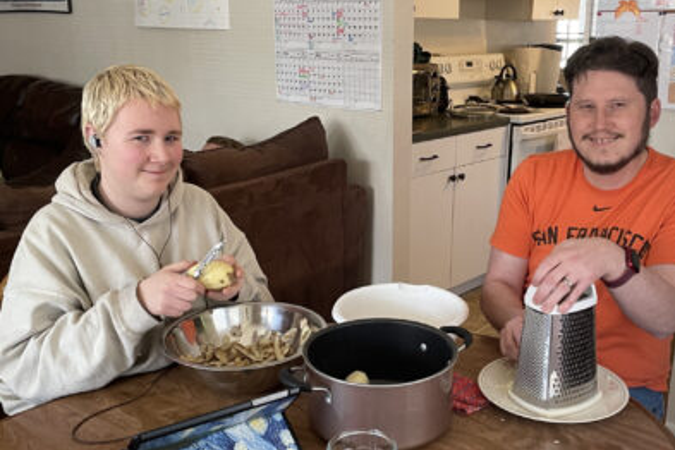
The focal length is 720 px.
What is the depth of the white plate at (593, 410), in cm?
114.7
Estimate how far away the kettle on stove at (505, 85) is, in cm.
463.3
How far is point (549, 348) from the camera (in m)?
1.077
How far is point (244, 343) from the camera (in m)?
1.251
